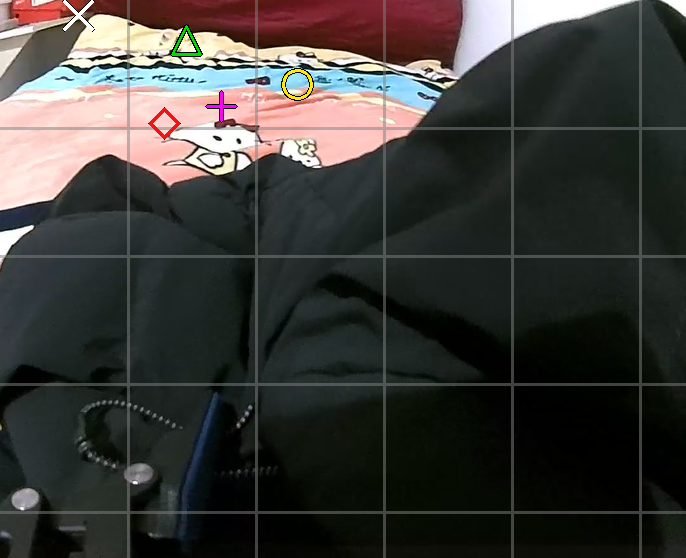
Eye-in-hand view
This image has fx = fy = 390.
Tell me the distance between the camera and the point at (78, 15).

It's about 0.875 m away.

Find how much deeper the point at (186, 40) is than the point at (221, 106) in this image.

It's 0.406 m deeper.

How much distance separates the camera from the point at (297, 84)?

I'd estimate 0.859 m.

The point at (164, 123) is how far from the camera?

The camera is 0.526 m from the point at (164, 123).

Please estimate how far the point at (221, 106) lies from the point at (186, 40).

0.694 m or so.

